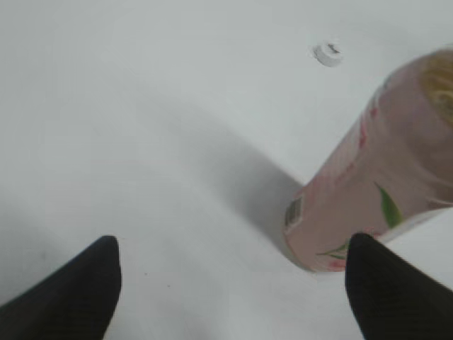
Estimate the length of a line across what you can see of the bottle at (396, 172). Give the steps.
Physical span ≈ 5.7 cm
Opposite edges: (346, 134), (443, 209)
Apparent span = √((443 - 346)² + (209 - 134)²) = 123 px
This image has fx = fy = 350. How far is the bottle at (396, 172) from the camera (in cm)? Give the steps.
Depth = focal length × physical span / apparent span = 350 × 5.7 / 123 = 16.2 cm
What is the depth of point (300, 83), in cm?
37.6
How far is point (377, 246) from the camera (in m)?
0.10
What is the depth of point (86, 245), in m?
0.26
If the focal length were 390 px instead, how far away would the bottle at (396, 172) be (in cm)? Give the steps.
Depth = focal length × physical span / apparent span = 390 × 5.7 / 123 = 18.1 cm
